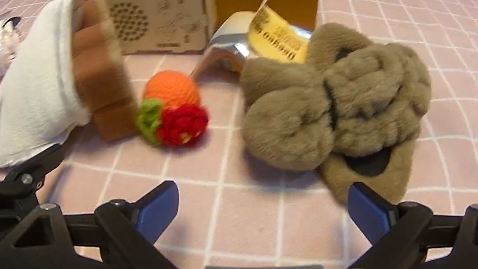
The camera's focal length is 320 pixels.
**Question:** What gripper opening do I need for the crocheted orange fruit? Measure in meters. Leave out the unit.
**Answer:** 0.036

**Question:** how far apart the brown bear-shaped sponge seen at x=344, y=113 and the crocheted orange fruit seen at x=170, y=86
Measure in meters. Leave out the unit.
**Answer:** 0.110

